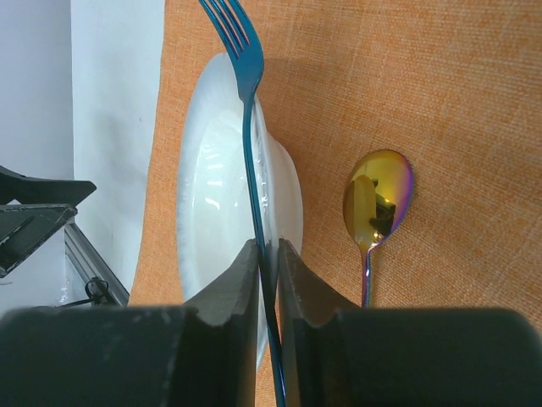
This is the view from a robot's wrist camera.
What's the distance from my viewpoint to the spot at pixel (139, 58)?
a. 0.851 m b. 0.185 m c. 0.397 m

c.

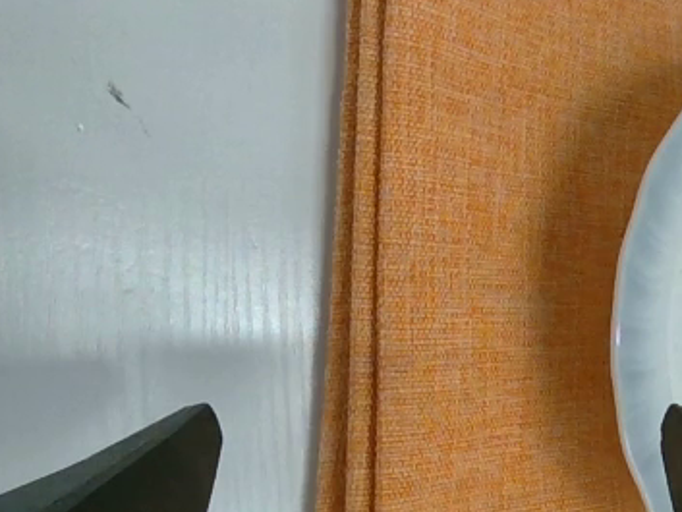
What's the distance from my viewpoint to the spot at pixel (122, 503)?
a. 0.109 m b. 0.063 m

a.

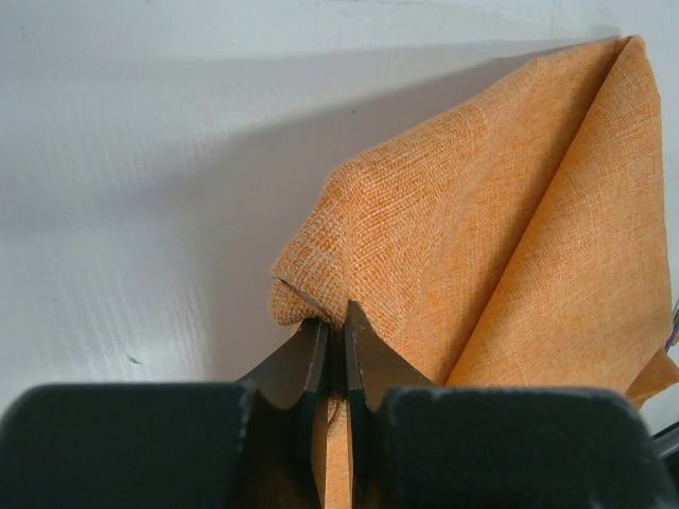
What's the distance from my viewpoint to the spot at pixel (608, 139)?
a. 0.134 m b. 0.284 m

b.

